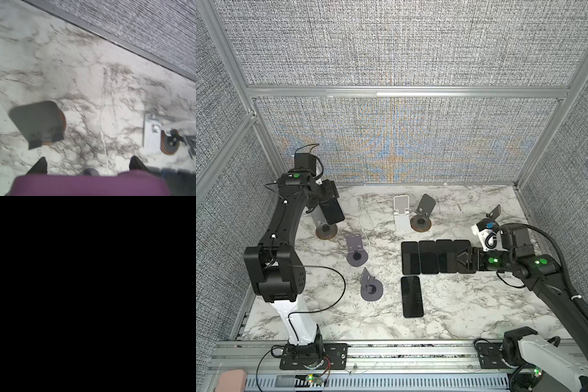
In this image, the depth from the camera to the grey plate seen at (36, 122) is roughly 16.1 cm.
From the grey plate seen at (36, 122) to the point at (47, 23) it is 26.5 cm.
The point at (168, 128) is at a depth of 33.4 cm.
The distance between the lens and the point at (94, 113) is 32.0 cm.
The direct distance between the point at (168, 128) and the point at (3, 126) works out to 43.2 cm.
